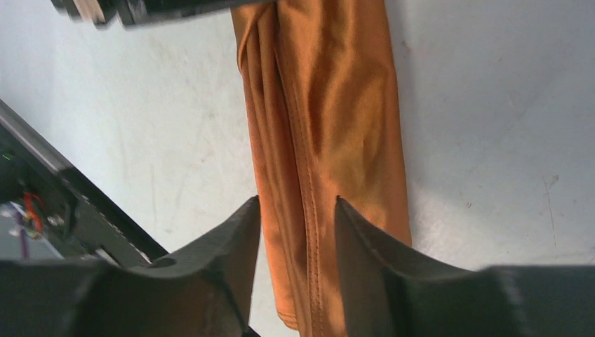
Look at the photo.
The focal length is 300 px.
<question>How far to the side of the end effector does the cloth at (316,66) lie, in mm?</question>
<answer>11 mm to the right</answer>
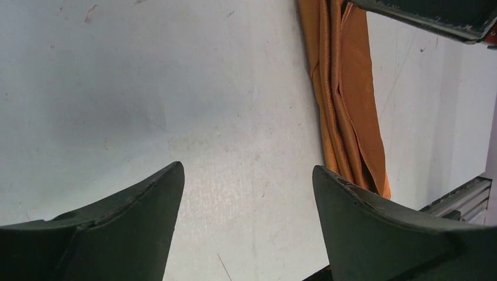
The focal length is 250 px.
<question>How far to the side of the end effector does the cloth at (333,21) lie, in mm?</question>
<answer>72 mm to the right</answer>
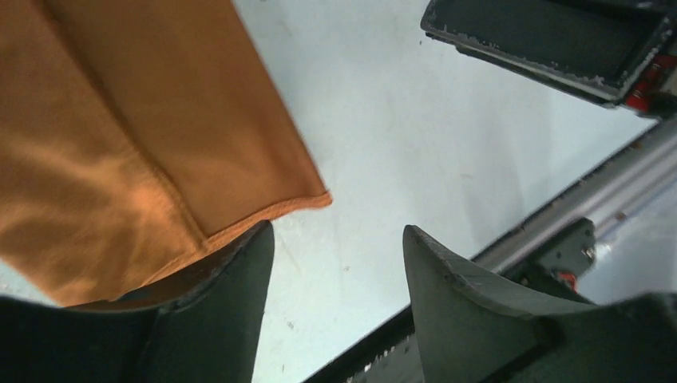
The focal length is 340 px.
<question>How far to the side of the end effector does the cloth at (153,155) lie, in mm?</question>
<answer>96 mm to the left</answer>
